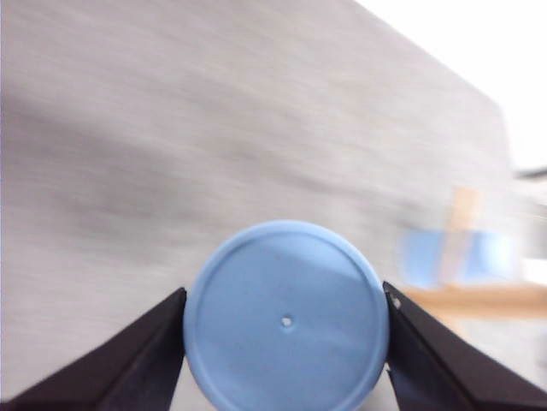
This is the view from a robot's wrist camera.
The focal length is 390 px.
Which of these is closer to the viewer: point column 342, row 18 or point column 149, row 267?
point column 149, row 267

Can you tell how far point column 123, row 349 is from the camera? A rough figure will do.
3 inches

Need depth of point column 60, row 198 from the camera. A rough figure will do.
11 inches

